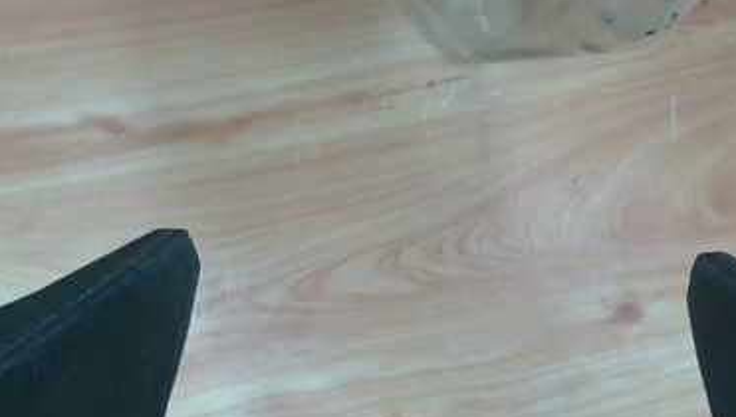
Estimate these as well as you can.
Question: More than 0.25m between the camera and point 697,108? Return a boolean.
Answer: true

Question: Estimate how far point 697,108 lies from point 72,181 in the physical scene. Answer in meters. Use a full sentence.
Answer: The distance of point 72,181 from point 697,108 is about 0.310m.

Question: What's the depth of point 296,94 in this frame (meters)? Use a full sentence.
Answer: Relative to the camera, point 296,94 sits at a depth of 0.406m.

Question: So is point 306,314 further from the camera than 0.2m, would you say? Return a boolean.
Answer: true

